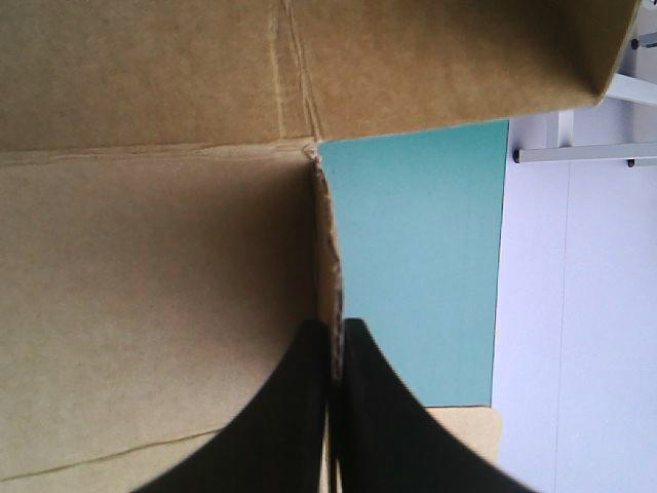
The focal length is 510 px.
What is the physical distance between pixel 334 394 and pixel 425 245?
0.38 metres

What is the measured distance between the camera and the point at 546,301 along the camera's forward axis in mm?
1284

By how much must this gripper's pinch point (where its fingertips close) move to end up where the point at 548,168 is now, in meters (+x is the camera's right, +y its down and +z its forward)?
(0.539, -0.164, 1.125)

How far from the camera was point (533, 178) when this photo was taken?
1223 mm

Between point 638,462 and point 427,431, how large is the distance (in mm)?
1993

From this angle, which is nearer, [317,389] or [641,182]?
[317,389]

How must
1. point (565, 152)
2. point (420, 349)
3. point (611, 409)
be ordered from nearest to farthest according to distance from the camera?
1. point (420, 349)
2. point (565, 152)
3. point (611, 409)

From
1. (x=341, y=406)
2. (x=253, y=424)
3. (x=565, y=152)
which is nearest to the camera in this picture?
(x=253, y=424)

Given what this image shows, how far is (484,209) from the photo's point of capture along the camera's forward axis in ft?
1.71

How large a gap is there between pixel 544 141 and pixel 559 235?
9.61 inches

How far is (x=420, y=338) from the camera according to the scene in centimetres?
47.5

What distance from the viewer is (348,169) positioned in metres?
0.40

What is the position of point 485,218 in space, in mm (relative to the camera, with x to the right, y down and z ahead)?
(163, -5, 525)

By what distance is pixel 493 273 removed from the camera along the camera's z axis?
1.781 ft

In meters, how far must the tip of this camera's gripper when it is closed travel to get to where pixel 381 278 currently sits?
0.32

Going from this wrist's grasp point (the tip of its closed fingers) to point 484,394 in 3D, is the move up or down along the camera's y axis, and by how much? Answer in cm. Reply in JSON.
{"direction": "down", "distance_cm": 15.3}

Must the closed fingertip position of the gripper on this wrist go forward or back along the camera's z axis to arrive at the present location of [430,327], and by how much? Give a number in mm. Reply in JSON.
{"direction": "forward", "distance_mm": 362}

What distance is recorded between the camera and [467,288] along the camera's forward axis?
517 millimetres

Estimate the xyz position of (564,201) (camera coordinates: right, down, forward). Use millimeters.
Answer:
(600, -53, 1295)

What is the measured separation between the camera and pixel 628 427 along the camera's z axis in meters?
1.59

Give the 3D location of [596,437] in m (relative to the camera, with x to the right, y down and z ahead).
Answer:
(0.778, 0.619, 1.478)

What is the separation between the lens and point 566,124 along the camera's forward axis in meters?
1.27

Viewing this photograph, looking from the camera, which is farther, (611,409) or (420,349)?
(611,409)

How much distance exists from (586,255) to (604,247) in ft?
0.30

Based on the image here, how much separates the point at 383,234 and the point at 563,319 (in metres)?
1.08

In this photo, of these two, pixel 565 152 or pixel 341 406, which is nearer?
pixel 341 406

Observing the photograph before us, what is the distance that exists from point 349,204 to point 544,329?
1064 mm
